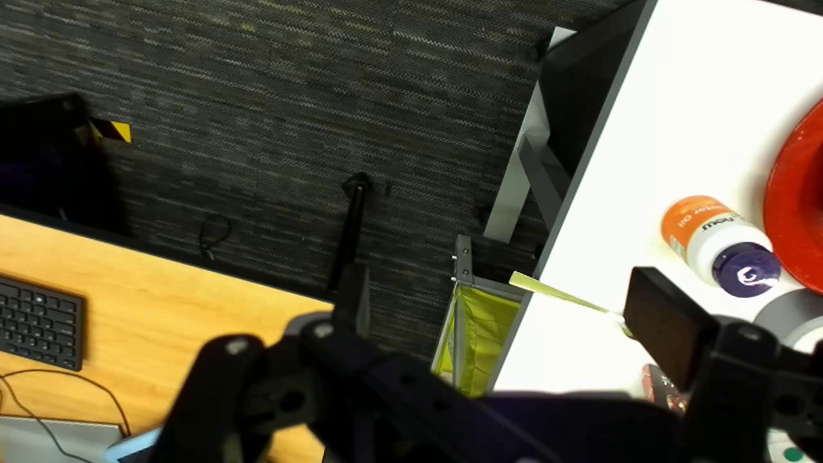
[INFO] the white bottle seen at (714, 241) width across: 6.5 cm
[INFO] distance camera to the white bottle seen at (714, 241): 42.2 cm
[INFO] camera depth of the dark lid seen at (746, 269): 40.9 cm
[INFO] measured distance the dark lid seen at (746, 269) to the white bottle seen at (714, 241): 3.4 cm
